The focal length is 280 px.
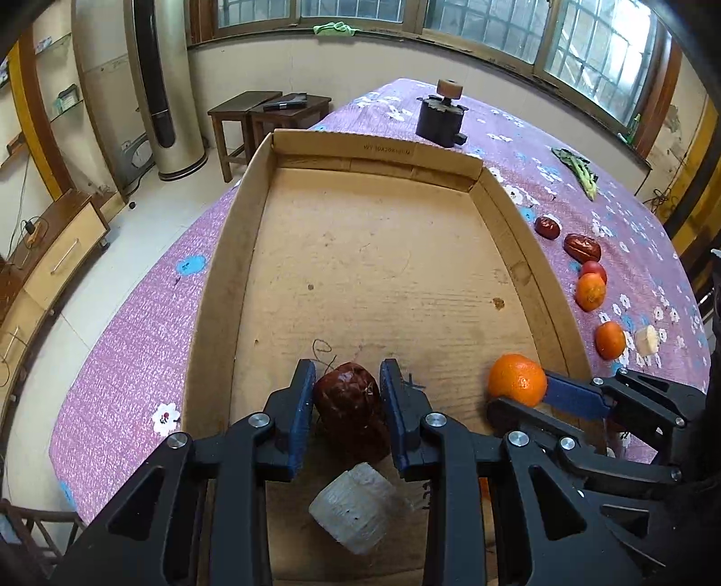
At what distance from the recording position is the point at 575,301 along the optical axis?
0.19 meters

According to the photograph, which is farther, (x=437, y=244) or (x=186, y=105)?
(x=186, y=105)

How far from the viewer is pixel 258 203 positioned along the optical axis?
180 mm

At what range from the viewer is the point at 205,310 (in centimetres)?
10.8

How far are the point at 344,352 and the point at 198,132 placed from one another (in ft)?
6.44

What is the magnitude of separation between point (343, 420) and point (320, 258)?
0.336 feet

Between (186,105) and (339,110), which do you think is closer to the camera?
(339,110)

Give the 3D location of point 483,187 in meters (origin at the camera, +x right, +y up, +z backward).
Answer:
(0.129, 0.102, -0.226)

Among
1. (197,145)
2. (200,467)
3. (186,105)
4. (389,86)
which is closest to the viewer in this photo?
(200,467)

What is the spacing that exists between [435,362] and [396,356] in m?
0.02

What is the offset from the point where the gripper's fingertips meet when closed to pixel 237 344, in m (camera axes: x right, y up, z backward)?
(-0.056, 0.009, -0.005)

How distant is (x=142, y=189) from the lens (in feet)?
4.63

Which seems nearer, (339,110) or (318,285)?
(318,285)

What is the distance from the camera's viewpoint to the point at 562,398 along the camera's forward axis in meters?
0.11

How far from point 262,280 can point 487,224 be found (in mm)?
195

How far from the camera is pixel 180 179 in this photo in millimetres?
1464

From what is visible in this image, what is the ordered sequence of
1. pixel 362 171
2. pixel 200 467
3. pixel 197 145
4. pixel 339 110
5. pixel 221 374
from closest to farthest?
pixel 200 467 < pixel 221 374 < pixel 362 171 < pixel 339 110 < pixel 197 145

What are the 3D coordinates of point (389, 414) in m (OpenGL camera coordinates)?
(0.015, -0.042, -0.090)

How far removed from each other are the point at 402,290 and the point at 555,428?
11.6cm

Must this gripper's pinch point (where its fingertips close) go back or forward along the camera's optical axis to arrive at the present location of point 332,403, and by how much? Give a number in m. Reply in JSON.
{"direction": "back", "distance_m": 0.028}

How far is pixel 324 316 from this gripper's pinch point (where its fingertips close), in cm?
3.3

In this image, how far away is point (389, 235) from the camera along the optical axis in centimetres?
19.3

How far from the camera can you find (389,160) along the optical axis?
0.746ft

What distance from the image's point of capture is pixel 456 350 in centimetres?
14.9

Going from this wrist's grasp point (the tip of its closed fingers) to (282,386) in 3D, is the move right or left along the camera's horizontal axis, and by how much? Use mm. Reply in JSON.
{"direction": "left", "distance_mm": 31}

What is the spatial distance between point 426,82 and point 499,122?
80.2 cm

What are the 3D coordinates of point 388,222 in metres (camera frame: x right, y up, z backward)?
(0.031, 0.054, -0.200)
